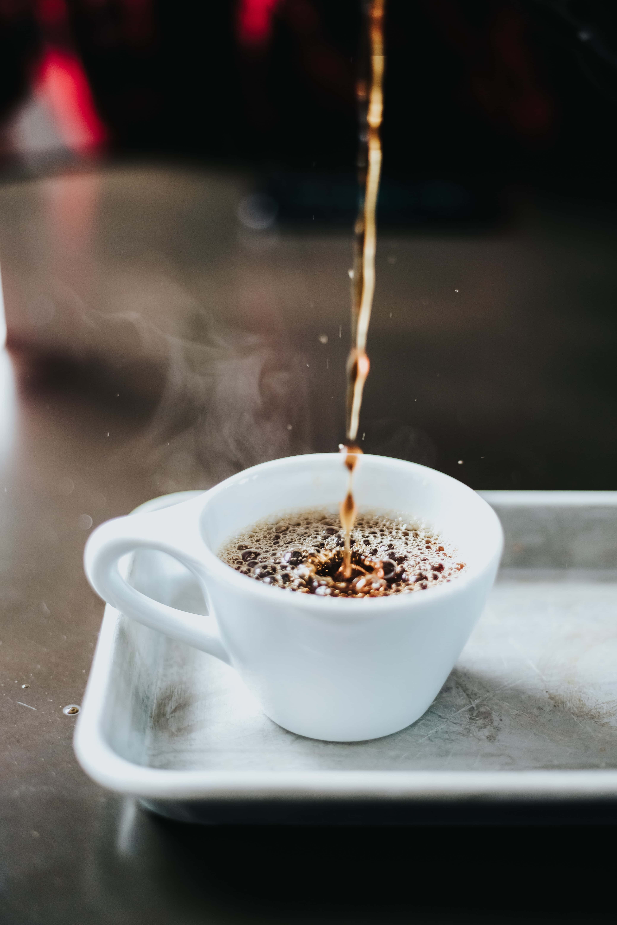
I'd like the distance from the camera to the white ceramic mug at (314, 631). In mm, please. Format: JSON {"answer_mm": 362}
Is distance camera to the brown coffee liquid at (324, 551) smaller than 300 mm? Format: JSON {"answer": false}
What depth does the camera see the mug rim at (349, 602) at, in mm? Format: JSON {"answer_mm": 360}
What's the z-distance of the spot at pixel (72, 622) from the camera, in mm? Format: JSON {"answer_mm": 465}
